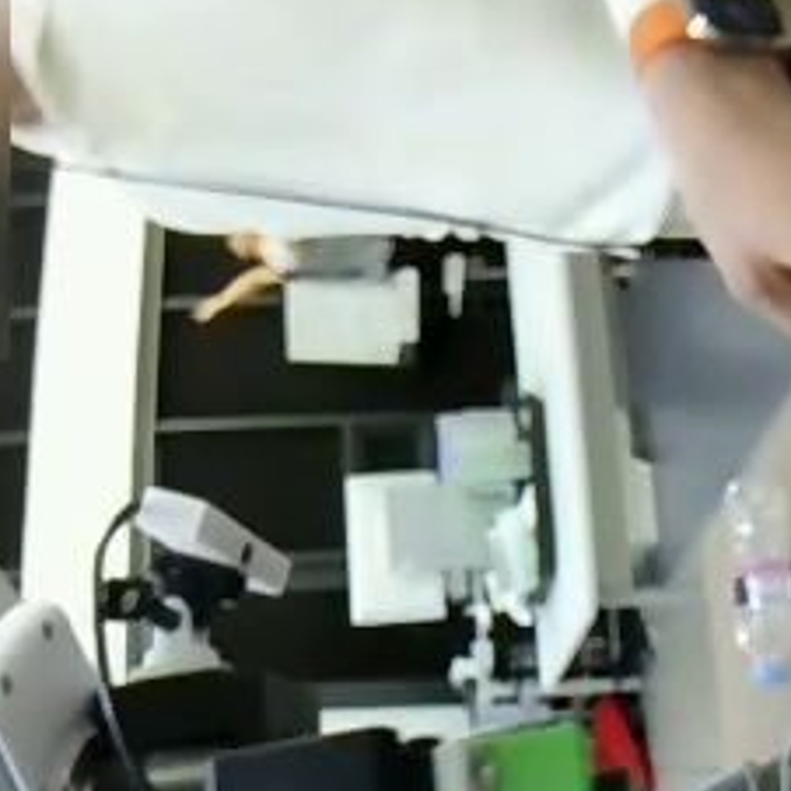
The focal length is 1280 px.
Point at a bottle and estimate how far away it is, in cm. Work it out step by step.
Position in the image: (768, 621)
Edges: (758, 479), (773, 685)
Size in the image = sqrt((773 - 758)**2 + (685 - 479)**2) = 207 px
True size ~ 17.1 cm
Depth = focal length * true size / size in the image = 1280 * 17.1 / 207 = 105.7 cm
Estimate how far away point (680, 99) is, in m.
0.46
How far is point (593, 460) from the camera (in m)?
2.10
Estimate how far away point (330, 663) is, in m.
6.52
